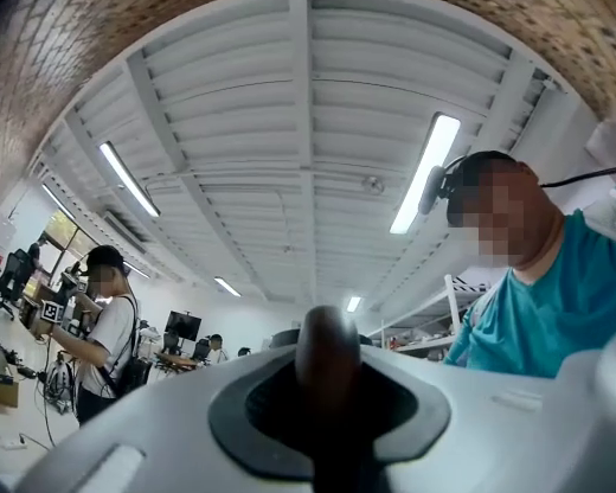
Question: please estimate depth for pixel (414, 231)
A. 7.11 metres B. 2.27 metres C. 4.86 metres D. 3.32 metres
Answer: B

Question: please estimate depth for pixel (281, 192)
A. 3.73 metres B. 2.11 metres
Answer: B

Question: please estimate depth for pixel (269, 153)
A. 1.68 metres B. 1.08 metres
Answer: A

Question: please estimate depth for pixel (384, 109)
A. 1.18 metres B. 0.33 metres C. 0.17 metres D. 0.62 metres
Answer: A

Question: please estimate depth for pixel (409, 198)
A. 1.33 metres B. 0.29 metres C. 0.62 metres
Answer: A

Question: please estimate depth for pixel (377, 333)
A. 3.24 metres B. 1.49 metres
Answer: A

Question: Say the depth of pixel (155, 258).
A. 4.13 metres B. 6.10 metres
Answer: A

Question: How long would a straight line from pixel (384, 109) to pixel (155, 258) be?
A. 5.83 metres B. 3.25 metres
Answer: A

